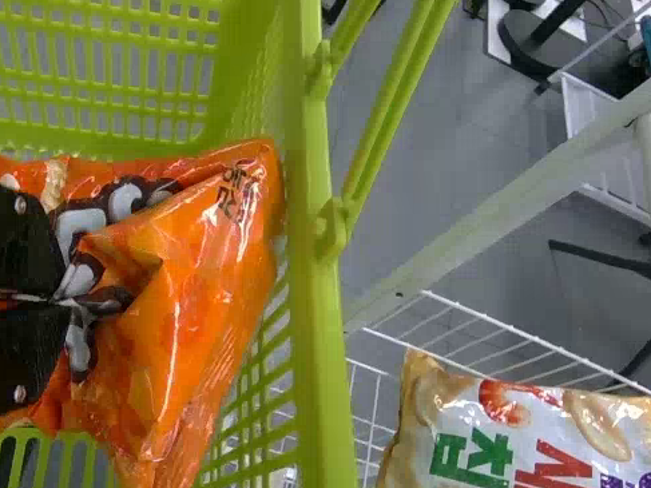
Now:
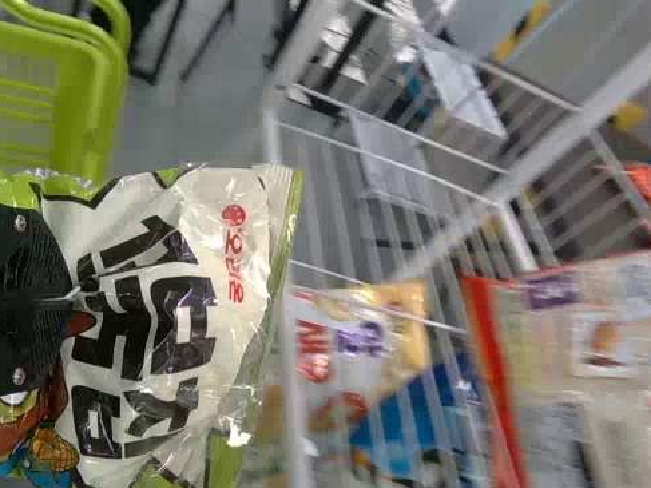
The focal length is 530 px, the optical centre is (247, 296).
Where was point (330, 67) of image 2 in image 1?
[544, 17]
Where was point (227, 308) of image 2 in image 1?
out of view
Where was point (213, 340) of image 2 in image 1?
out of view
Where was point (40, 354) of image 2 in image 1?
on the gripper
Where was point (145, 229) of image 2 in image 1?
out of view
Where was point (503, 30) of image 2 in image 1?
out of view
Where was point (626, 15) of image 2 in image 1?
out of view
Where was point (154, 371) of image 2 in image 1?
out of view
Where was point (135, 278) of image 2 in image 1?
out of view
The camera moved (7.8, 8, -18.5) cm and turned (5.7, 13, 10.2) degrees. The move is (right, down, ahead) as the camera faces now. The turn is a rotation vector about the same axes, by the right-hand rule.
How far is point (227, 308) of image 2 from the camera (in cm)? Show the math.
In image 1: out of view, so can't triangulate
Depth ~ 19.4 cm
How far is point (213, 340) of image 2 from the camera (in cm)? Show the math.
In image 1: out of view, so can't triangulate
Depth ~ 19.1 cm
